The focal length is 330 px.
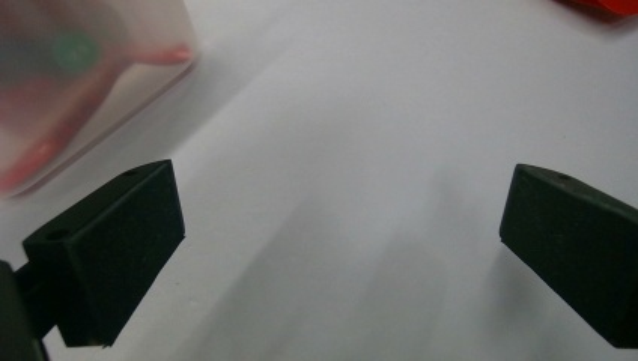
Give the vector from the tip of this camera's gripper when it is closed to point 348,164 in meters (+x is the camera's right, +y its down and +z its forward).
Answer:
(0.003, -0.009, 0.032)

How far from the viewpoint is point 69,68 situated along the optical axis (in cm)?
13.6

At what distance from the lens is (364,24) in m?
0.188

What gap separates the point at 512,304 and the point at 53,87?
196mm

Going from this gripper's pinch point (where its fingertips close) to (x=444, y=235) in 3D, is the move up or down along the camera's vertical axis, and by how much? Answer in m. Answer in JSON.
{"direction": "down", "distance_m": 0.019}

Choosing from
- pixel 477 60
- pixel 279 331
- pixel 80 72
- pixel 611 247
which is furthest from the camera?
pixel 477 60

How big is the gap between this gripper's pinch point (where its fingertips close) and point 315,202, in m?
0.029

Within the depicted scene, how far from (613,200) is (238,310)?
11.3 cm

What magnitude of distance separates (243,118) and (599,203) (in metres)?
0.142

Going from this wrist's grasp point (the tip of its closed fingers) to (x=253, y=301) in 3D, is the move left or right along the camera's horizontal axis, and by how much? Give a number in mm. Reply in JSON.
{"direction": "left", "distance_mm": 34}

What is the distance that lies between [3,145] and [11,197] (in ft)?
0.119

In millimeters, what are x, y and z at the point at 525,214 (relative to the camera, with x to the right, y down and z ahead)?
(52, 8, 82)

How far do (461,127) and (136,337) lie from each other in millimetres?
157

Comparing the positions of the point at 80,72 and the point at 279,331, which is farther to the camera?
the point at 80,72

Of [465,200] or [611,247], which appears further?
[465,200]

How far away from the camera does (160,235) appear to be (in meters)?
0.078

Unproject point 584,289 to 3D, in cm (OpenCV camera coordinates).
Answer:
(5.6, 2.3, 6.8)

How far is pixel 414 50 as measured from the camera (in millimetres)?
174

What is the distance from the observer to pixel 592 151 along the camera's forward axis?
0.438 feet

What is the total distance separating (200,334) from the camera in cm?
11.7

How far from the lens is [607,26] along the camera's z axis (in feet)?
0.545

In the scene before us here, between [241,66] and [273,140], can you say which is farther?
[241,66]

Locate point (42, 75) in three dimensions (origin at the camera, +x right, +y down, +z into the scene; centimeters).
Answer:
(-11.1, -4.2, 13.1)

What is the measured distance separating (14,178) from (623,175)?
25.8 cm

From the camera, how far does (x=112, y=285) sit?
64mm

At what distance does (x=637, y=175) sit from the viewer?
0.126 meters

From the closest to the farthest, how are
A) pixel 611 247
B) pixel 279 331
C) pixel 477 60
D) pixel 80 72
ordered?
pixel 611 247 < pixel 279 331 < pixel 80 72 < pixel 477 60
